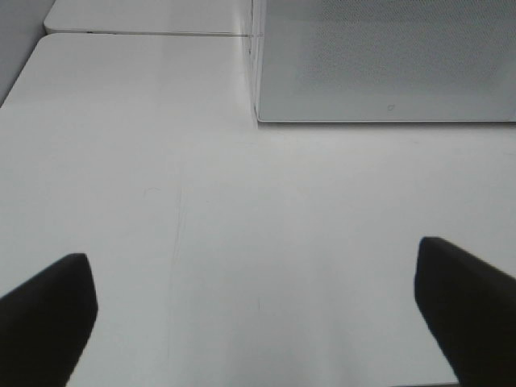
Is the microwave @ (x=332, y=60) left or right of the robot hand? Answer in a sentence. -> Horizontally, the microwave @ (x=332, y=60) is offset from the gripper to the right.
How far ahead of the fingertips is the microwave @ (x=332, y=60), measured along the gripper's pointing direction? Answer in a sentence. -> The axial distance from the jaws to the microwave @ (x=332, y=60) is 37.9 cm.
